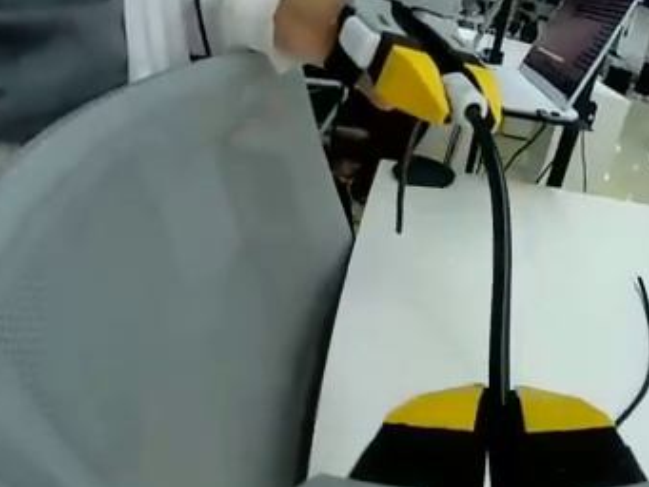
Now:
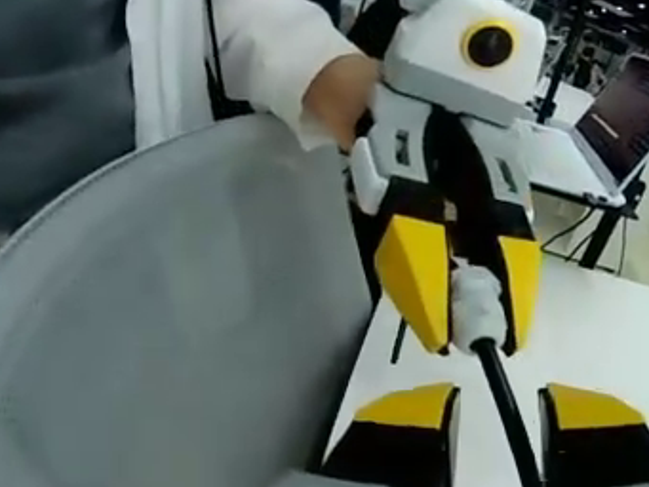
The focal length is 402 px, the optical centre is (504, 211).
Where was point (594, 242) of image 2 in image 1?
[557, 166]
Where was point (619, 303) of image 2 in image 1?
[588, 216]
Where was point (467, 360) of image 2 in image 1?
[449, 272]
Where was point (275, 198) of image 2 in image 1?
[253, 130]
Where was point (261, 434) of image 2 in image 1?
[261, 358]
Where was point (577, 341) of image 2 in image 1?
[552, 248]
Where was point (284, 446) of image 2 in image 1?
[285, 371]
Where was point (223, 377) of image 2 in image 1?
[220, 297]
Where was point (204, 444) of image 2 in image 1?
[206, 366]
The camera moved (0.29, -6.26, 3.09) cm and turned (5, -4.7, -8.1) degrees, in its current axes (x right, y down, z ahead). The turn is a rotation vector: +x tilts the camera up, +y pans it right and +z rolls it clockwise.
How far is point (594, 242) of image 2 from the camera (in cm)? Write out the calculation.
Match in image 1: (557, 166)
Lens distortion: small
Corrected for the turn = (557, 166) rotated by (-5, 4.7, 8.1) degrees = (594, 211)
Disparity in y = 211 - 242 = -31 px
Pixels from centre = 211 - 211 = 0 px
Depth = (focal length * move down - pixels from centre * move ahead) / disparity = (402 * (-6.26) - 0 * 3.09) / (-31) = (-2516.52 - 0) / (-31) = -2516.52 / (-31) = 81.2 cm
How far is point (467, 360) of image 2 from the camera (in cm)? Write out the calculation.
Match in image 1: (449, 272)
Lens distortion: too large to triangulate
Depth ≈ 42.5 cm
